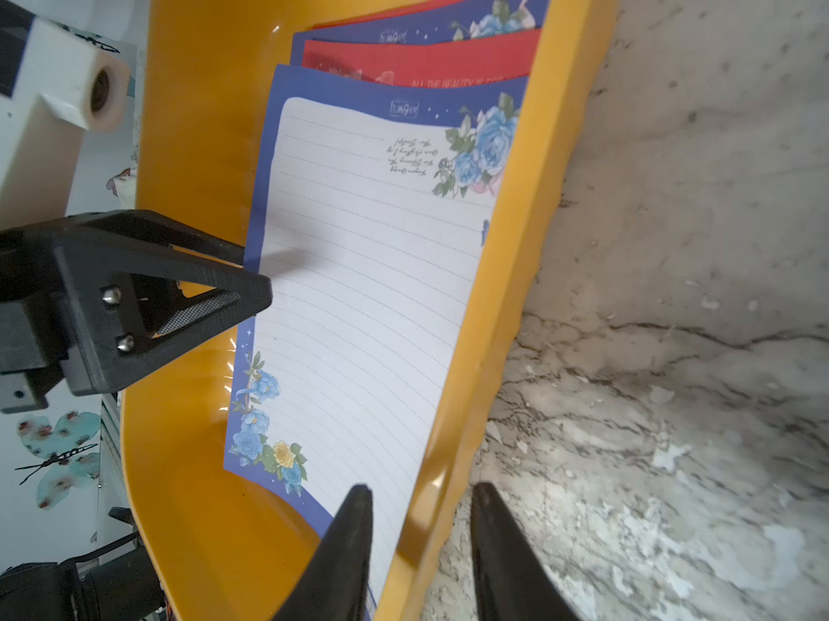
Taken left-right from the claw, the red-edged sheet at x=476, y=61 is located 2.5 cm right.
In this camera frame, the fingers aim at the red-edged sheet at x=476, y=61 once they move up.
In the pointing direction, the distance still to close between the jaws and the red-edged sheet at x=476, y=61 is 10.6 cm.
